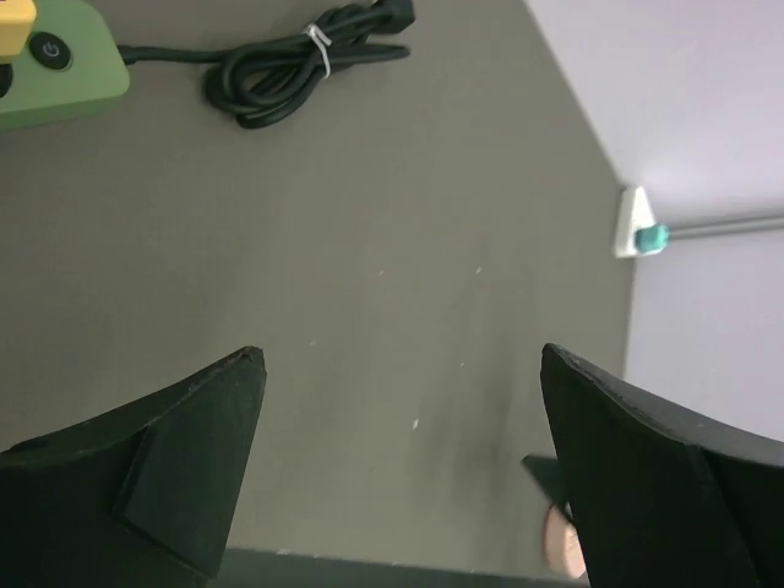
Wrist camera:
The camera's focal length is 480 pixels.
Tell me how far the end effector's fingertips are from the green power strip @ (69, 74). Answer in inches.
~8.3 inches.
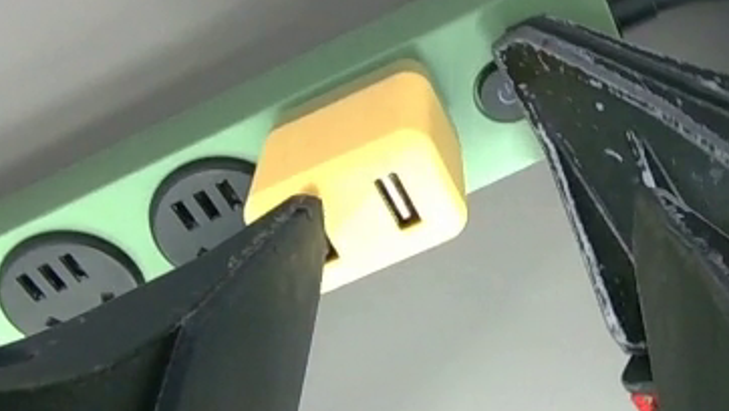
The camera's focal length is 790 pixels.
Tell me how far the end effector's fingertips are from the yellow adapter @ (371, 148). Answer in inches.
~0.9 inches.
